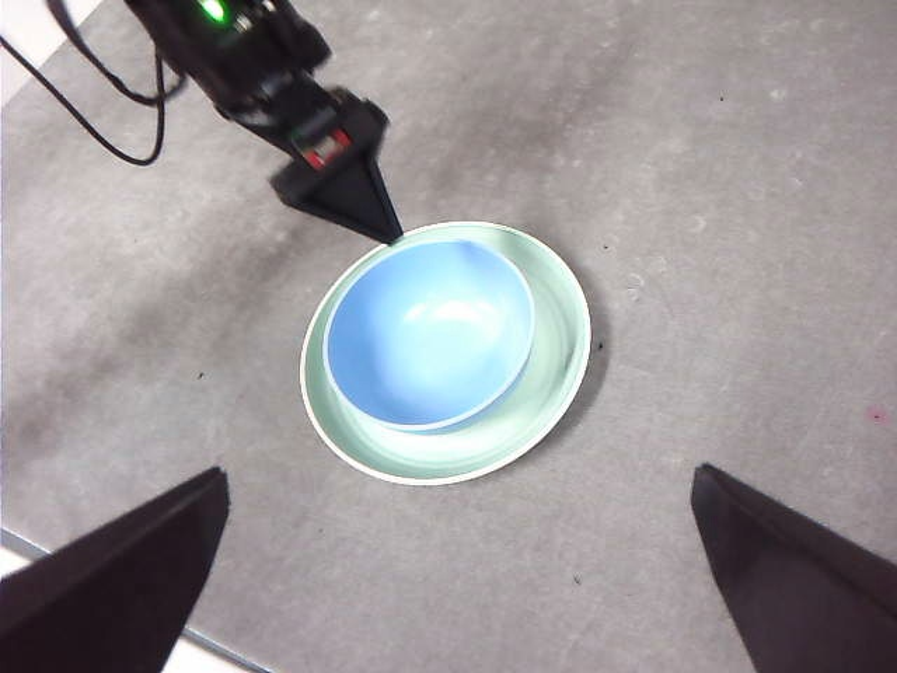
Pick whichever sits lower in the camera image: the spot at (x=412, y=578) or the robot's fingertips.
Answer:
the spot at (x=412, y=578)
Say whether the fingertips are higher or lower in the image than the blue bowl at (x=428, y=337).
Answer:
lower
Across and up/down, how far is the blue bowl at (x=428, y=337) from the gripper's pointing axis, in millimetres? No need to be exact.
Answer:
left 23 mm, down 93 mm
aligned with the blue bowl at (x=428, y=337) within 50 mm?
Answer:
no
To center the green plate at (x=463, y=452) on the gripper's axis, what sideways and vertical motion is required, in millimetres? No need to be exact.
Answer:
right 2 mm, down 146 mm
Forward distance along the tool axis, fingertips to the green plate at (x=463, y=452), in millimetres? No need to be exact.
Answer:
248 mm
